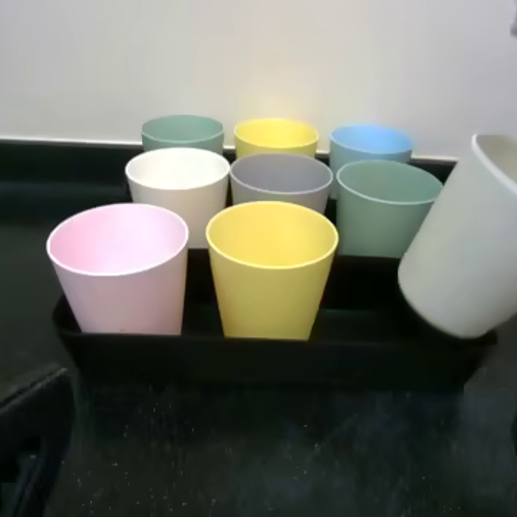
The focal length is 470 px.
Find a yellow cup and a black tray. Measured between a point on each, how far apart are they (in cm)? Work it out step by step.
Yellow cup: at (272, 237), depth ≈ 31.0 cm
Black tray: at (374, 349), depth ≈ 27.3 cm
Offset in the image plane ≈ 9.0 cm
Depth offset = 31.0 - 27.3 = 3.7 cm
Distance = √(offset in the image plane² + depth offset²) = √(9.0² + 3.7²) = 9.7 cm
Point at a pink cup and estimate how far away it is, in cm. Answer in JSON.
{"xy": [118, 244], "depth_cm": 29.8}
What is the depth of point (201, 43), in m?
0.45
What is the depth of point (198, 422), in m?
0.28
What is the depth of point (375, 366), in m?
0.28
